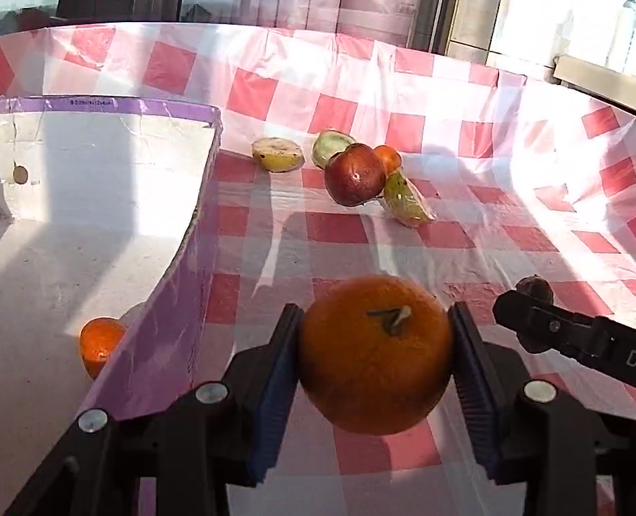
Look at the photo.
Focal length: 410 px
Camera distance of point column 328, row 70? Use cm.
approximately 48.0 cm

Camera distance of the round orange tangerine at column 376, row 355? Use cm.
approximately 9.2 cm

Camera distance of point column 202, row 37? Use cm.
approximately 43.3 cm

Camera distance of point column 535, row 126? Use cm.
approximately 54.4 cm

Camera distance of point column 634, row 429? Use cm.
approximately 6.0 cm

